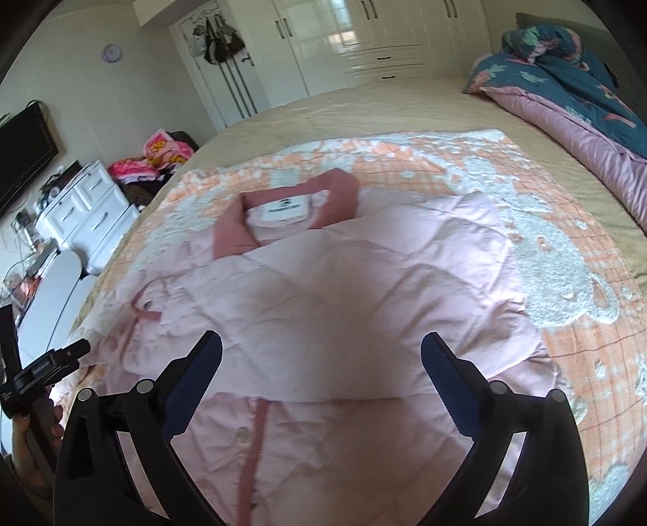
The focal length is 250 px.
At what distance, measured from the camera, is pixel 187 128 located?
2229 millimetres

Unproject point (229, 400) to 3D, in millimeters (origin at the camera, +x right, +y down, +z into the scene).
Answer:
(-85, 124, 194)

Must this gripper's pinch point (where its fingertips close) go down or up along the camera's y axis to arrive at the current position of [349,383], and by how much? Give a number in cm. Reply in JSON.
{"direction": "down", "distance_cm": 4.8}

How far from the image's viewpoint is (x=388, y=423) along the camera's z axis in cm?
15.0

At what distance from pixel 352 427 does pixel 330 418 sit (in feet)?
0.062

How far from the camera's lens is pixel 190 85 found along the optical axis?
7.106 ft

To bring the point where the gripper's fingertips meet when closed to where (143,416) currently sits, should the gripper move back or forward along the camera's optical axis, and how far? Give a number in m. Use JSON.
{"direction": "back", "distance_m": 0.081}

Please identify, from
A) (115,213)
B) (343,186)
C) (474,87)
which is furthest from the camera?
(115,213)

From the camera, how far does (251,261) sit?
0.864ft

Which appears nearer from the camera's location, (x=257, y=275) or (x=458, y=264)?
(x=458, y=264)

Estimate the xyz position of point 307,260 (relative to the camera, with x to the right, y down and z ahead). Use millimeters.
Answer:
(-14, -5, 238)

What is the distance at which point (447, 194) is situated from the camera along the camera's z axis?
1.095ft

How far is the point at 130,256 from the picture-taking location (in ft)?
1.620

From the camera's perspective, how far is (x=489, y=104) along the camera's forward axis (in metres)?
0.632

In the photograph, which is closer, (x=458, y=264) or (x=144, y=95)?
(x=458, y=264)

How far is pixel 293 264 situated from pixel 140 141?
7.831ft

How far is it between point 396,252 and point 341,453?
0.174 m

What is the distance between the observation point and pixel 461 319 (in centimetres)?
16.1

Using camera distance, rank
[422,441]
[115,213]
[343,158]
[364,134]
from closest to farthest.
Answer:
[422,441], [343,158], [364,134], [115,213]

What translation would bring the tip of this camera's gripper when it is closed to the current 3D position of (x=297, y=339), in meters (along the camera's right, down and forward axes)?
(-0.020, 0.020, 0.056)

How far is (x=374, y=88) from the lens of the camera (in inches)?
41.93

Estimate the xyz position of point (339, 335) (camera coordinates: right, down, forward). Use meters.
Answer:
(0.013, 0.052, 0.181)

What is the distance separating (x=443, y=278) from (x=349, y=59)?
7.989 feet

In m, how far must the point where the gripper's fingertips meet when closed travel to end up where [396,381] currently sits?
0.076

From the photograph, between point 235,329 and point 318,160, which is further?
point 318,160

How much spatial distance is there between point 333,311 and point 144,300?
258 millimetres

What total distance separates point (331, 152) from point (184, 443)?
561mm
